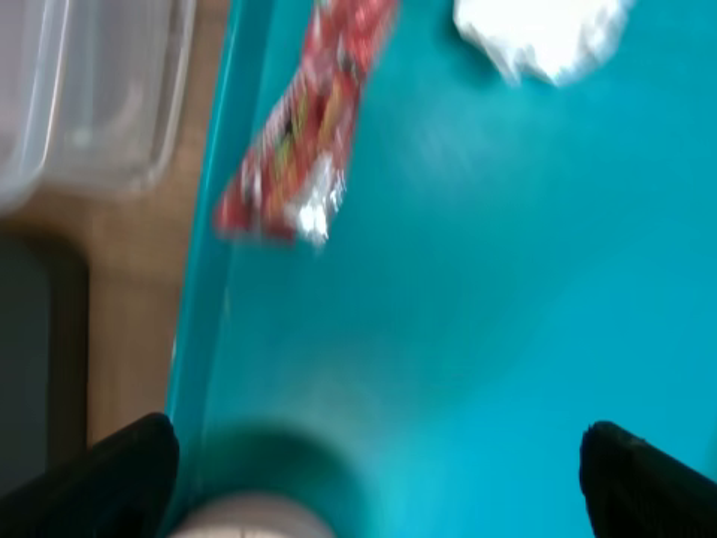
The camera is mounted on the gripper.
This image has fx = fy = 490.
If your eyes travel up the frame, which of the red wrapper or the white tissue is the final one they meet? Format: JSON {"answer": "the white tissue"}
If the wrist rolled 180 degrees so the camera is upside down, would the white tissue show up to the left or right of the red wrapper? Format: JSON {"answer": "left"}
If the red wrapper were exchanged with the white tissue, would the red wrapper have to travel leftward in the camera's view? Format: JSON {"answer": "no"}
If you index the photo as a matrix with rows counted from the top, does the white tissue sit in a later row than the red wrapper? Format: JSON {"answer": "no"}
